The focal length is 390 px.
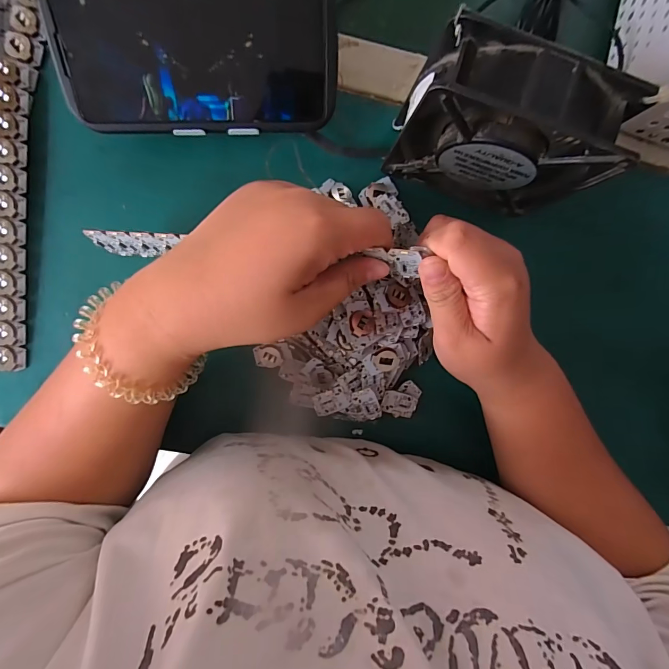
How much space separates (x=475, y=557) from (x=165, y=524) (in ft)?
0.53

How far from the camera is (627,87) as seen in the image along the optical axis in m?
0.21

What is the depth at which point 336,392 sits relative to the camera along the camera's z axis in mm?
299

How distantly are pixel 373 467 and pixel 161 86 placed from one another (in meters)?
0.29

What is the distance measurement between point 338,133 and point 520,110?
0.15m

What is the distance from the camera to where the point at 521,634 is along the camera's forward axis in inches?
6.74

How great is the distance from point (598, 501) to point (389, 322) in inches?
7.10

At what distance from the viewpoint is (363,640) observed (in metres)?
0.16

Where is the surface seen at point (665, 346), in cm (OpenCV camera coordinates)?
(30.2, 1.1, 35.6)

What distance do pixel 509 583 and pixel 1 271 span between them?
1.228ft

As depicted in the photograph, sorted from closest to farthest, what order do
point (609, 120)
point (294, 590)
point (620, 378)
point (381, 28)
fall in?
point (294, 590) → point (609, 120) → point (381, 28) → point (620, 378)

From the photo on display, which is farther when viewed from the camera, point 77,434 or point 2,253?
point 2,253

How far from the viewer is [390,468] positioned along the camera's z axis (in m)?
0.26

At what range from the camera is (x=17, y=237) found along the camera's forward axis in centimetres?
27.5

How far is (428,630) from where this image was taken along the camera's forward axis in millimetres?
178

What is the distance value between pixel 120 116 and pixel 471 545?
0.34 metres

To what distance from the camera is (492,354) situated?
215 millimetres

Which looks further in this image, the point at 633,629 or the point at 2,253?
the point at 2,253

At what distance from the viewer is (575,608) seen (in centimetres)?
18.7

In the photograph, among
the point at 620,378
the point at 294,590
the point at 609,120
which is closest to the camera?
the point at 294,590

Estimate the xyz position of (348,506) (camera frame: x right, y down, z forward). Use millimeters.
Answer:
(9, 104, 233)

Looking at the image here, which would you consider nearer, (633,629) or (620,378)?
(633,629)

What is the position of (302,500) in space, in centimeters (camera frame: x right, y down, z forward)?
(-1.7, 8.9, 20.4)
